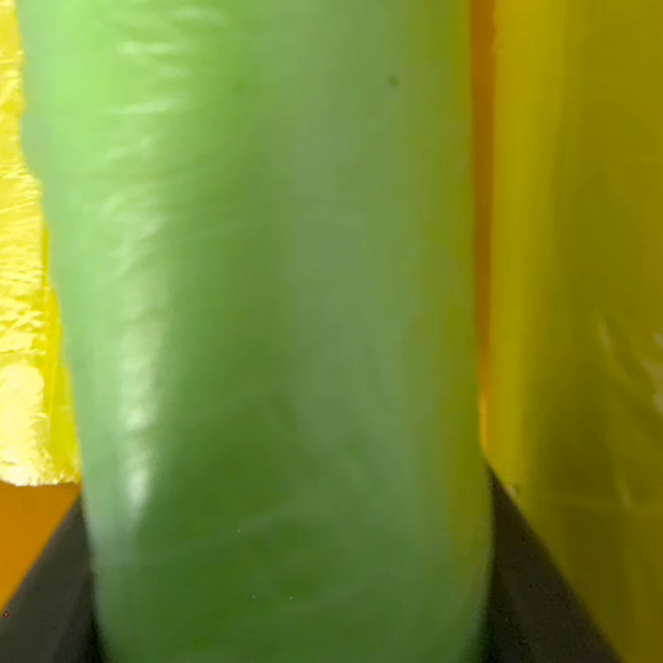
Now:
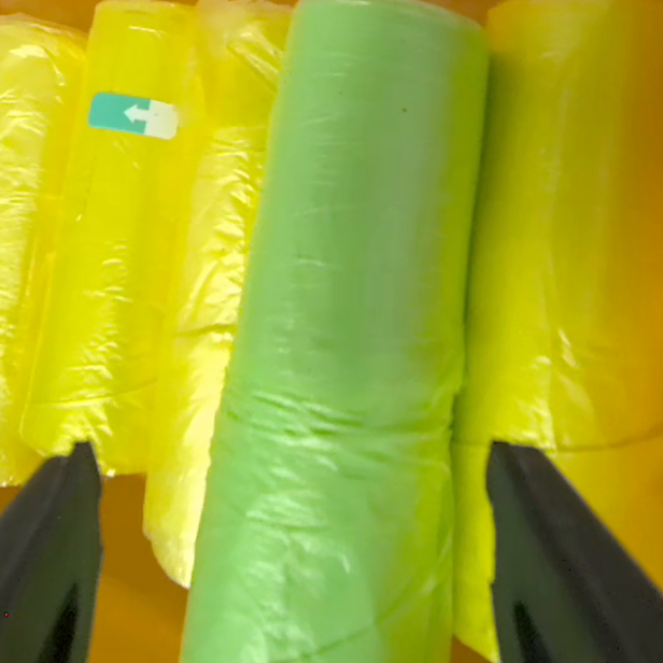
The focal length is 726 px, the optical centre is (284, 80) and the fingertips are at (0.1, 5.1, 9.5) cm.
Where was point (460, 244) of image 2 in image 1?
[461, 182]
